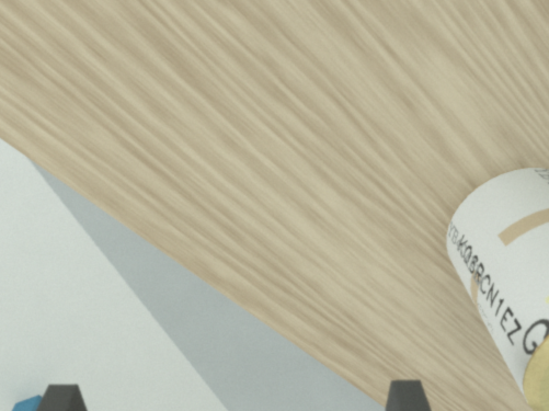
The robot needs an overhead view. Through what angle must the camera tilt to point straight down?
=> 28 deg.
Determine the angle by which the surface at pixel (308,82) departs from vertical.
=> 90 deg.
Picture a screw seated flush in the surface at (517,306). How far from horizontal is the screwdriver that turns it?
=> 0 deg.
